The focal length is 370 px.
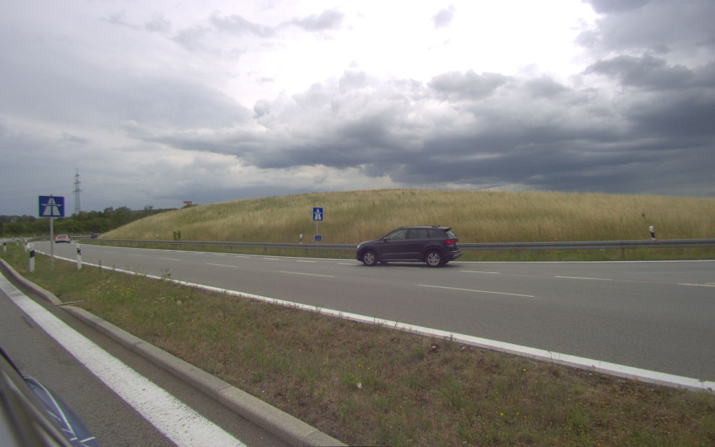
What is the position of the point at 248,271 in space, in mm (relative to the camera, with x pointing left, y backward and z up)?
(3865, -13899, -1786)

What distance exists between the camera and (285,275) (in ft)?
40.6

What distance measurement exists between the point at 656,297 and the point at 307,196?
171 ft

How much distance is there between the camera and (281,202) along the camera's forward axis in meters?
54.2

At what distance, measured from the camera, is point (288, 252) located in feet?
88.6

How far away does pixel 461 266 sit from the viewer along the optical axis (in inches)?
534

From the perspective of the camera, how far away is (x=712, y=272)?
10555 millimetres

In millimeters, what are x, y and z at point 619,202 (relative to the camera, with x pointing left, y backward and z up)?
(-20962, -29084, 1503)

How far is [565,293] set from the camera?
7.84m

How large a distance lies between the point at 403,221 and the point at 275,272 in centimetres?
1773

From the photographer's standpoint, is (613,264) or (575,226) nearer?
(613,264)

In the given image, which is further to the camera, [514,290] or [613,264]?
[613,264]

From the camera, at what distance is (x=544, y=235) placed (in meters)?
20.3

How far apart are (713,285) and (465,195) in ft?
108

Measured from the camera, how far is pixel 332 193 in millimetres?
62226

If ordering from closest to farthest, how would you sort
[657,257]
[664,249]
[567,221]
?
[657,257] → [664,249] → [567,221]

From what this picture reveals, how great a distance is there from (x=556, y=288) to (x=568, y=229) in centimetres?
1464

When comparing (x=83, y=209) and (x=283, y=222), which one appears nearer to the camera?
(x=83, y=209)

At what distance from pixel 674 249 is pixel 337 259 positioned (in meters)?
14.8

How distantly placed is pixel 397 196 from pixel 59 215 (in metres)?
34.1

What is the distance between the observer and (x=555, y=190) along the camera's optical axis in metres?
41.8

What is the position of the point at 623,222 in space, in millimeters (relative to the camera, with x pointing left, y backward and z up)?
(-15522, -21254, -24)

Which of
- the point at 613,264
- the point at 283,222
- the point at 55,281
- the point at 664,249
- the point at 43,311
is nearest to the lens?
the point at 43,311
